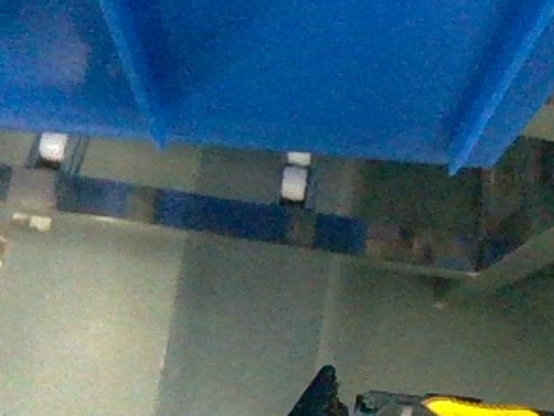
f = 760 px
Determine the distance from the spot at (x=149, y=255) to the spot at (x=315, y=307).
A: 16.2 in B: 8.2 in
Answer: B: 8.2 in
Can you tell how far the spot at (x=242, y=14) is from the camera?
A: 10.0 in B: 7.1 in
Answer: B: 7.1 in
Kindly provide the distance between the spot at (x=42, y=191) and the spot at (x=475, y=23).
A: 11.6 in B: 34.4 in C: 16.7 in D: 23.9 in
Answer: D: 23.9 in
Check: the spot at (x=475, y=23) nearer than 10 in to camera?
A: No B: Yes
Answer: B: Yes
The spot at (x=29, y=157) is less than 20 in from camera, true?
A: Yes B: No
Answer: B: No
